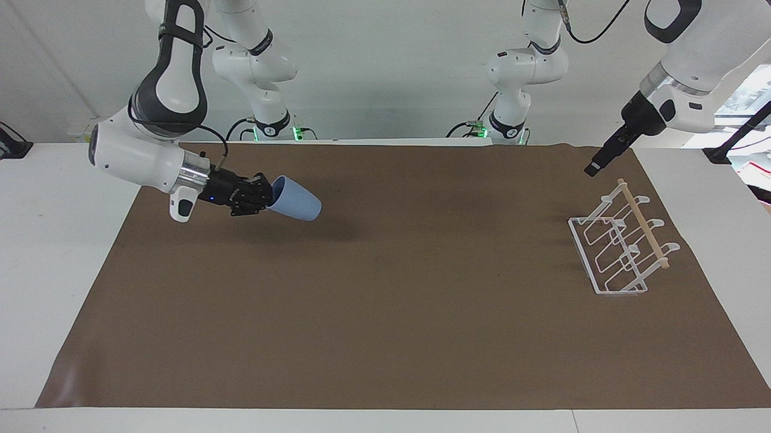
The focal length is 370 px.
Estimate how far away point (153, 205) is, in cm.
107.7
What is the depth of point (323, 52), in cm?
162.3
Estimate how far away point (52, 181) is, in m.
1.119
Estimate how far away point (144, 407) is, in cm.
77.6
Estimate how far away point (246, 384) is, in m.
0.806
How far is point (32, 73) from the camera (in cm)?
165.2
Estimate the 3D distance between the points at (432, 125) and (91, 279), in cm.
159.9
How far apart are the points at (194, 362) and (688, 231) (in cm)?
135.7
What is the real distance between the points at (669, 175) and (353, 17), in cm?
128.8
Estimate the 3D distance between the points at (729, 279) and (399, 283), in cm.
88.0
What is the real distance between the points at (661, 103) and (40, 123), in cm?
252.3
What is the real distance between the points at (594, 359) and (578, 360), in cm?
3.8
